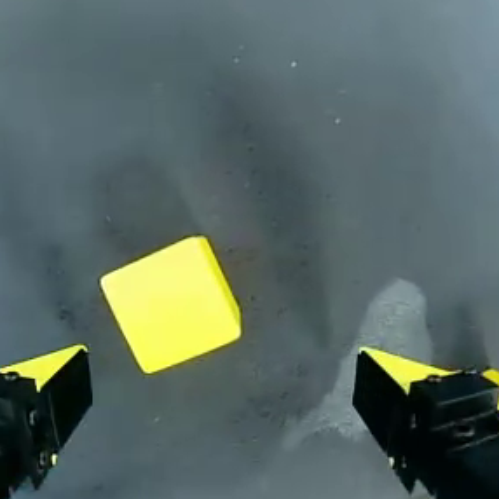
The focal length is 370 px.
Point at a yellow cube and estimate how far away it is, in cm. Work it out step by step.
Location: (171, 299)
Edge pixels: (122, 329), (225, 282)
Apparent size = √((225 - 122)² + (329 - 282)²) = 113 px
Real size ≈ 3.2 cm
Depth = focal length × real size / apparent size = 370 × 3.2 / 113 = 10.5 cm
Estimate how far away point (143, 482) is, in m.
0.121
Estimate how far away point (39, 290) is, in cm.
12.7
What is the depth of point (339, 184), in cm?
12.4
